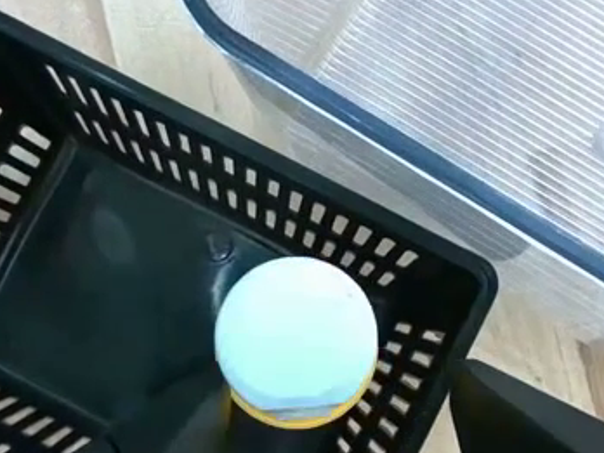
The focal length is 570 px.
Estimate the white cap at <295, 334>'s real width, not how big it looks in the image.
2.8cm

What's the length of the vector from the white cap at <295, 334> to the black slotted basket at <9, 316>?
13.7cm

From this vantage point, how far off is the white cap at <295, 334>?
9.7cm

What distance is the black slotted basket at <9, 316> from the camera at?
19.2cm

